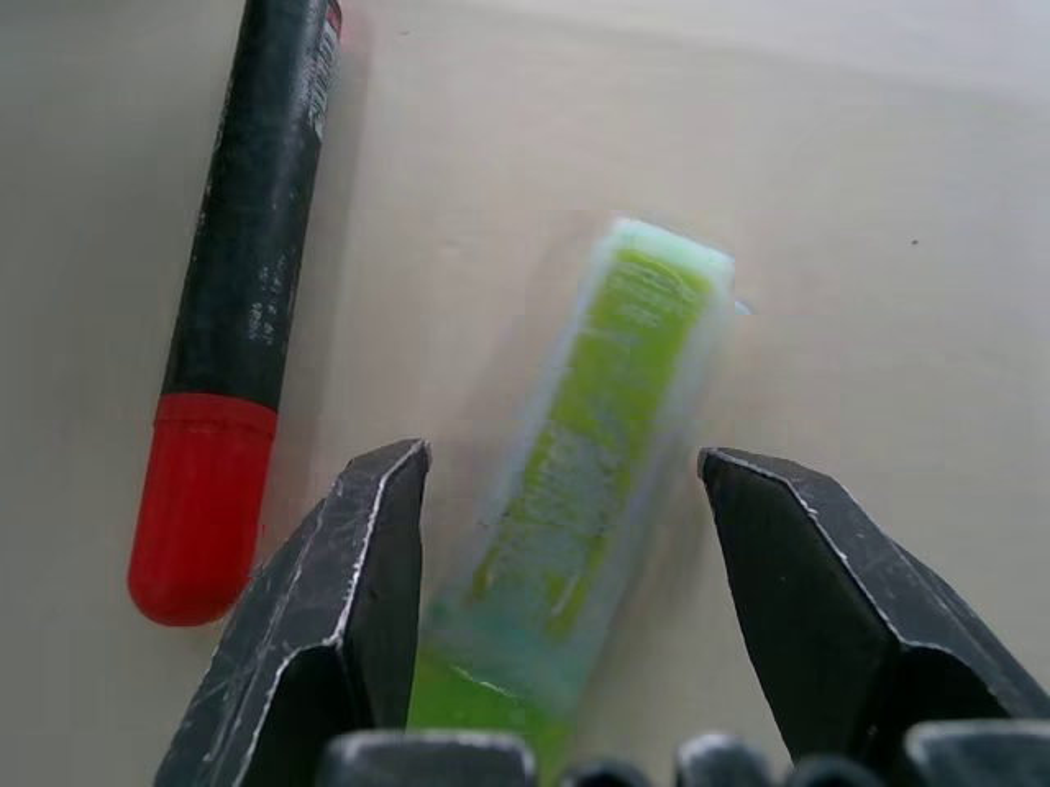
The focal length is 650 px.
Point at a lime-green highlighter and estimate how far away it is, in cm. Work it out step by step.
Position in the image: (515, 627)
Edge pixels: (504, 464), (650, 523)
Apparent span = sqrt((650 - 504)^2 + (523 - 464)^2) = 157 px
Actual span: about 2.4 cm
Distance = focal length * actual span / apparent span = 650 * 2.4 / 157 = 9.9 cm
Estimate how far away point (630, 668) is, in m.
0.098
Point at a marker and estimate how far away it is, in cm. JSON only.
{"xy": [220, 394], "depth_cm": 10.0}
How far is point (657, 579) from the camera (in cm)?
10.3
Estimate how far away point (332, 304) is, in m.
0.119
